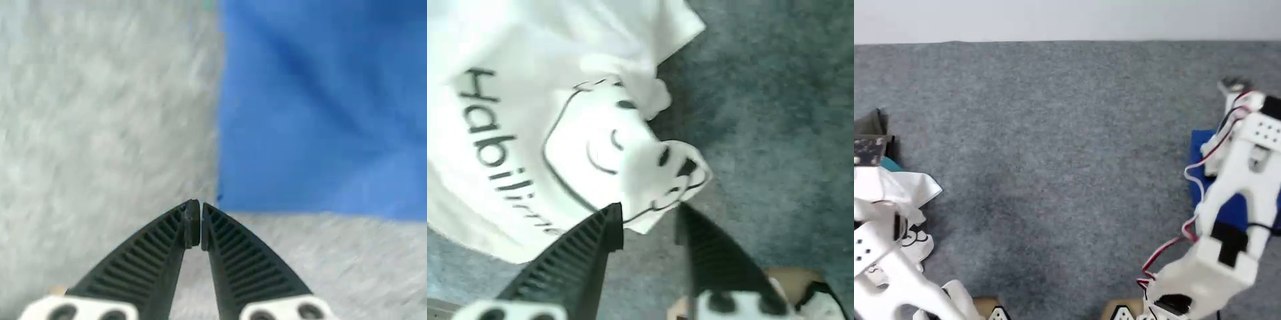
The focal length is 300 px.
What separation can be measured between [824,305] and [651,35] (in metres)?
0.227

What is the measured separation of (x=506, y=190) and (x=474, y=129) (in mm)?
29

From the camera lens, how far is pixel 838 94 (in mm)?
207

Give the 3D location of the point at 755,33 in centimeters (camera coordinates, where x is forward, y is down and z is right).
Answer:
(20.9, -8.8, 8.0)

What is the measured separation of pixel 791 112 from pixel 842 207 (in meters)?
0.078

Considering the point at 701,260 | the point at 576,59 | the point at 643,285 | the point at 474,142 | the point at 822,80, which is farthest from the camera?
the point at 643,285

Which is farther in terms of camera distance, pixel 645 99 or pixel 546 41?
pixel 645 99

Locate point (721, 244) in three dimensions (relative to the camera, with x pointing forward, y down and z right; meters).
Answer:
(0.102, 0.028, 0.028)

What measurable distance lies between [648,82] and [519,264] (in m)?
0.203

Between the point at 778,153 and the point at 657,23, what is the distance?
12.5cm

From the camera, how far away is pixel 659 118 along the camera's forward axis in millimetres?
230

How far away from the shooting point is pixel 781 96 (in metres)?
0.213

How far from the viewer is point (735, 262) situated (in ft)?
0.304

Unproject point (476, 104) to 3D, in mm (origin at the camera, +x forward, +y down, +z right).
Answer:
(133, -24, -72)

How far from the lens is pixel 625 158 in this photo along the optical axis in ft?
0.422

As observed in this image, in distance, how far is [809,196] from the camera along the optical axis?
22.0 cm

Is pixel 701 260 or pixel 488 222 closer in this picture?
pixel 701 260

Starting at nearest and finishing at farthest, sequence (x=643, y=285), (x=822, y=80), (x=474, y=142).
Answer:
(x=474, y=142)
(x=822, y=80)
(x=643, y=285)

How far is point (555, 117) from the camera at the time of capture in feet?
0.511

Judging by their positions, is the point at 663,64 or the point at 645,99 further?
the point at 663,64

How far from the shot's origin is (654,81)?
202mm

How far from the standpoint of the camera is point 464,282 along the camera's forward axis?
0.939 ft

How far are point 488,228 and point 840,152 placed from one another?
0.775 ft
